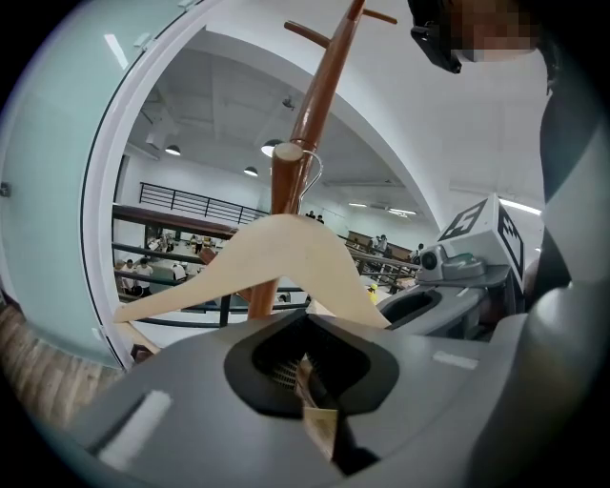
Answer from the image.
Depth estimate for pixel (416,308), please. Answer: 11.1 centimetres.
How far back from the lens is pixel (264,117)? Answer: 317.0 centimetres.
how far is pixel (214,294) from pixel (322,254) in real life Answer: 7.5 centimetres.
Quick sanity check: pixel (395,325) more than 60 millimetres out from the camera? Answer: Yes.
